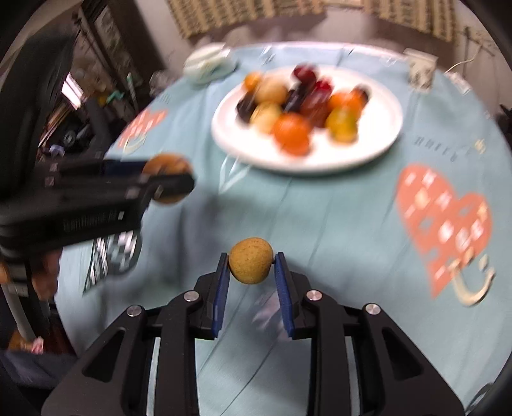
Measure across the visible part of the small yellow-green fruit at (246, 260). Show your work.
True size ≈ 2.5 cm
Edges: (228, 260), (272, 260)
Size in pixels = 272 - 228 = 44 px
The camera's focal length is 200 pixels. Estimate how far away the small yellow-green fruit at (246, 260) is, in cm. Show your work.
Distance from the camera = focal length × true size / size in pixels = 200 × 2.5 / 44 = 11.4 cm
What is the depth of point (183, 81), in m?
0.464
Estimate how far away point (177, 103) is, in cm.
39.0
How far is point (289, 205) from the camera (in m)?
0.189
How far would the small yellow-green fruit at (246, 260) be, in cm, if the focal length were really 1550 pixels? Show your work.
Distance from the camera = focal length × true size / size in pixels = 1550 × 2.5 / 44 = 88.1 cm
